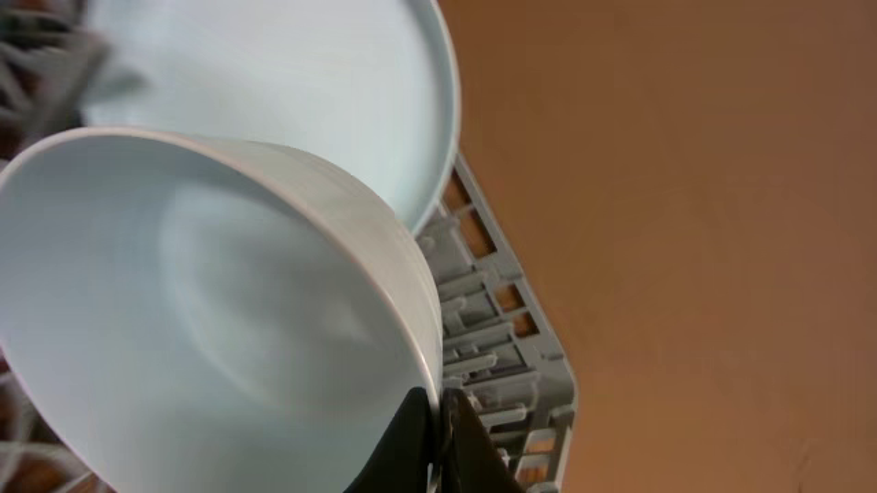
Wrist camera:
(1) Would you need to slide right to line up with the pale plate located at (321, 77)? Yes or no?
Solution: no
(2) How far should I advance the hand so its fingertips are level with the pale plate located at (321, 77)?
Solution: 16.3 centimeters
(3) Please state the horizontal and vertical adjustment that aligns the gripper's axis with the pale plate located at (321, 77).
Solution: left 5.7 centimeters, up 5.6 centimeters
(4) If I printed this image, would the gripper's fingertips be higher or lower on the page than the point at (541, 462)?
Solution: higher
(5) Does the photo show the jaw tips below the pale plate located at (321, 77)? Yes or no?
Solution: yes
